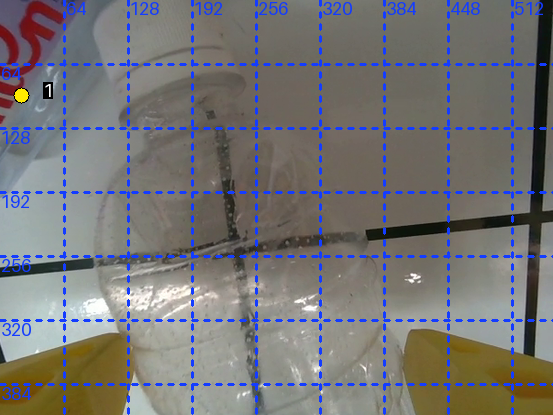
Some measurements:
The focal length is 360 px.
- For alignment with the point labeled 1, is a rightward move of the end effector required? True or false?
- False.
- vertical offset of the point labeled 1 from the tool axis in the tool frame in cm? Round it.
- 6 centimeters up in the wrist view.
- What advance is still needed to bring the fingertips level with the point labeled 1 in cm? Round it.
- 2 centimeters from the fingertips.
